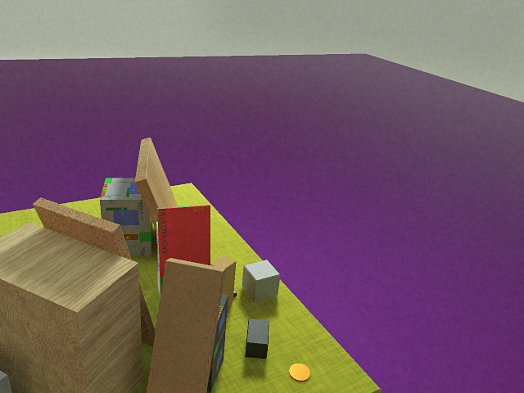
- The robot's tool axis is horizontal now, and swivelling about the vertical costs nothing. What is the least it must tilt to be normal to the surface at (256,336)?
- ~90°
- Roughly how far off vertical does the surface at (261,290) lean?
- ~0°
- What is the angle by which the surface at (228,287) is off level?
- ~90°
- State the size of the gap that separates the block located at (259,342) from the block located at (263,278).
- ~58 mm
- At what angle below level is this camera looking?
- ~28°
